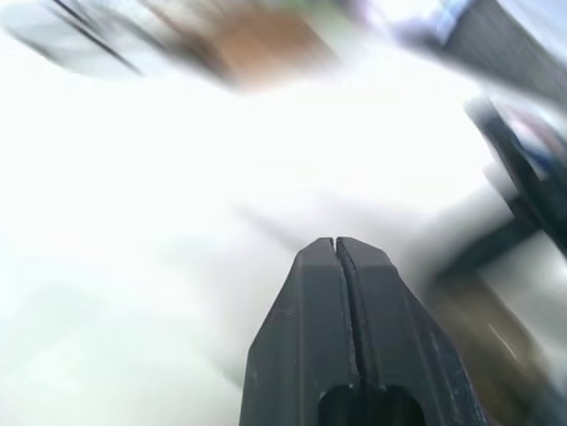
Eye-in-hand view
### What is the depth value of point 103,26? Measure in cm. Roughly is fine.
I'd say 50 centimetres.

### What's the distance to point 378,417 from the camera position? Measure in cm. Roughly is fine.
6 centimetres or so.

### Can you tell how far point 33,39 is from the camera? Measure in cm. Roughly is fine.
Its depth is about 45 centimetres.

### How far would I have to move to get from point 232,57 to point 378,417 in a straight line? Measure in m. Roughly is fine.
About 0.46 metres, straight-line.

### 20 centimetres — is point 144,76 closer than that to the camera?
No

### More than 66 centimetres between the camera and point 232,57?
No

